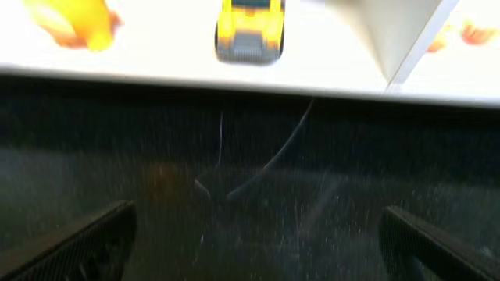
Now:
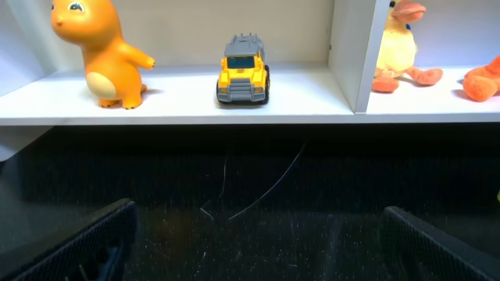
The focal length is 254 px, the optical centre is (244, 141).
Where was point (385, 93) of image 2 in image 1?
[432, 51]
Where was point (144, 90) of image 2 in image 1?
[115, 22]
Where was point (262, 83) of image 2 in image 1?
[277, 37]
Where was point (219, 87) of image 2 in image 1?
[219, 35]
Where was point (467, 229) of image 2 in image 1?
[475, 219]
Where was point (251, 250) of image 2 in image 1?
[251, 236]
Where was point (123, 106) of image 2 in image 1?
[88, 48]
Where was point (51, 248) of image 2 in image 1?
on the gripper
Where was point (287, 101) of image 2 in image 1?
[305, 56]
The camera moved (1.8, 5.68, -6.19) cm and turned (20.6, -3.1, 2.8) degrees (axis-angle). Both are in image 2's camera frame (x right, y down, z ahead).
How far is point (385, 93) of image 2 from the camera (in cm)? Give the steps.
Match in image 1: (432, 51)
Lens distortion: small
With the camera's turn undone = (432, 51) rotated by (-20.6, 3.1, -2.8) degrees = (438, 135)
Disparity in x = 438 - 385 = 53 px
Pixels from centre = 438 - 244 = 194 px
Depth = (focal length * move right - pixels from centre * move ahead) / disparity = (254 * 1.8 - 194 * (-6.19)) / 53 = (457.2 - (-1200.86)) / 53 = 1658.06 / 53 = 31.3 cm
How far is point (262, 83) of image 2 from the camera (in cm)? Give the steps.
Match in image 1: (277, 37)
Lens distortion: small
With the camera's turn undone = (277, 37) rotated by (-20.6, 3.1, -2.8) degrees = (286, 132)
Disparity in y = 132 - 83 = 49 px
Pixels from centre = 132 - 141 = -9 px
Depth = (focal length * move down - pixels from centre * move ahead) / disparity = (254 * 5.68 - (-9) * (-6.19)) / 49 = (1442.72 - 55.71) / 49 = 1387.01 / 49 = 28.3 cm
